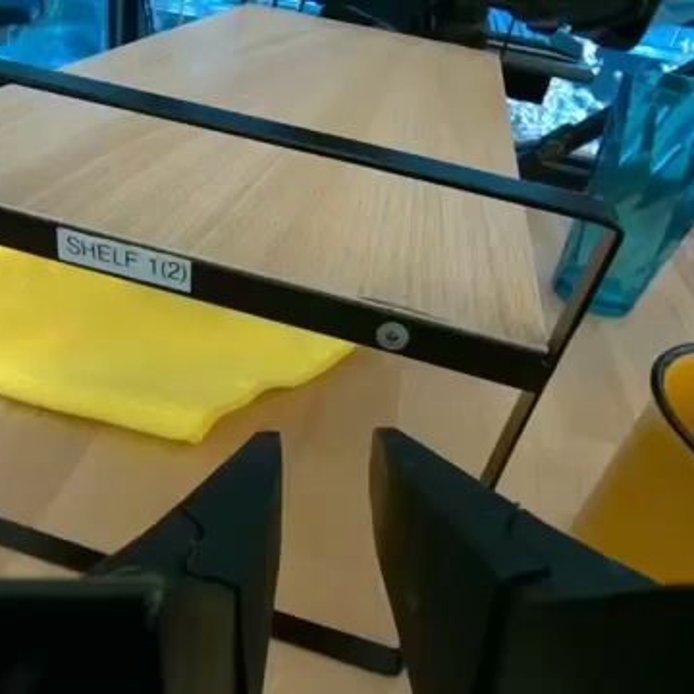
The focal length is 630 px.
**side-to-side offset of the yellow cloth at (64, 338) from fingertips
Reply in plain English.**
Probably 4.6 inches to the left.

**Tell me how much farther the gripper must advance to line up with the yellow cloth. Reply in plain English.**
Something like 8.1 inches.

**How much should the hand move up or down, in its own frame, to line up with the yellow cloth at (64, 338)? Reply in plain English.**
Move 1.8 inches down.

